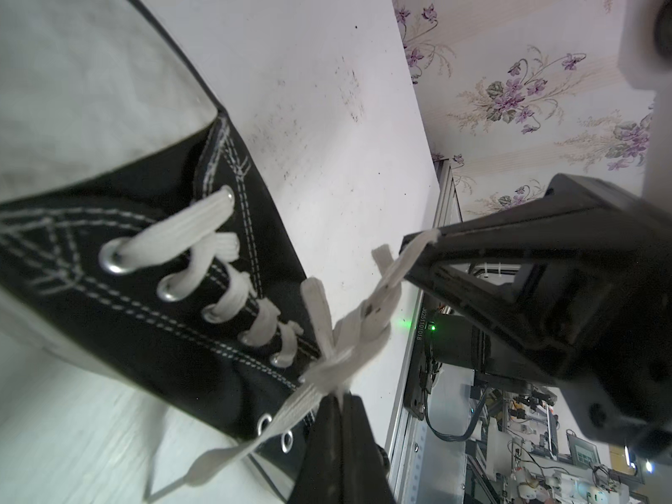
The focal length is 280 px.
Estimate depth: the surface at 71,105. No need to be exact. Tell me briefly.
Depth: 6 centimetres.
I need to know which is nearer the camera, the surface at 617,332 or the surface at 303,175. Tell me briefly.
the surface at 617,332
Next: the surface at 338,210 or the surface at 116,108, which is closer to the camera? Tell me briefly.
Looks like the surface at 116,108.
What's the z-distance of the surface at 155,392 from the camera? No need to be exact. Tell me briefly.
9 centimetres from the camera.
